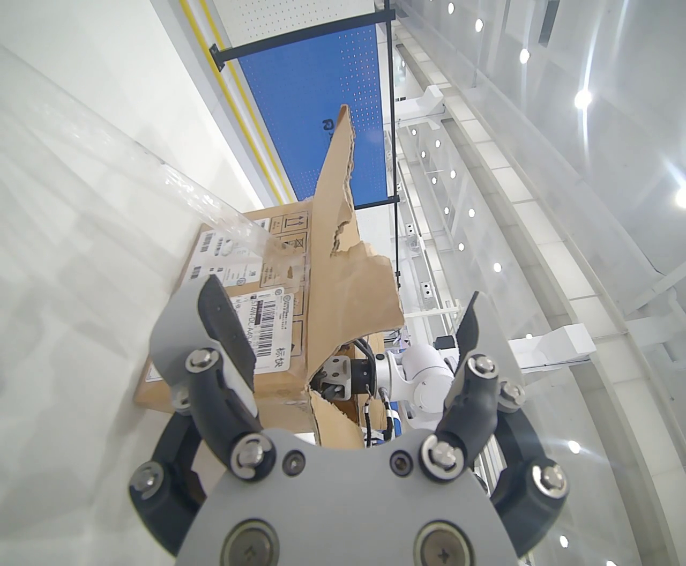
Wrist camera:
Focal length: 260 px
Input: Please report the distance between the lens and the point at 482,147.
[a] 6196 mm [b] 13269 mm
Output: a
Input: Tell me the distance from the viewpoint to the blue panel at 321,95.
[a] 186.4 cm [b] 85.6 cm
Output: a
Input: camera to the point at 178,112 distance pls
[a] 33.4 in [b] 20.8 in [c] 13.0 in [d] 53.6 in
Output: c
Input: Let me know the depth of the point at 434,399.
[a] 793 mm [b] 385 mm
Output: b
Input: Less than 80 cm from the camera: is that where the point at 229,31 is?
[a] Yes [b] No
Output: b
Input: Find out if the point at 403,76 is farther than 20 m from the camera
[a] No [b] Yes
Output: a
